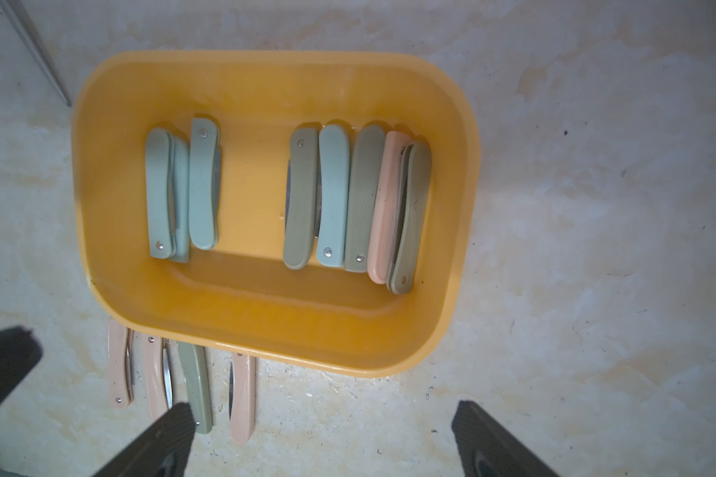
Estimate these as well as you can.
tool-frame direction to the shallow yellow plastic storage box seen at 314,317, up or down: Down.
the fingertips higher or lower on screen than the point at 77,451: Higher.
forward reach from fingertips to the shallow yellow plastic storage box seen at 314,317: 10cm.
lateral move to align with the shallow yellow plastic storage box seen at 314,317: Left 1cm.
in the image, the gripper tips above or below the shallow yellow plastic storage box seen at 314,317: Below.
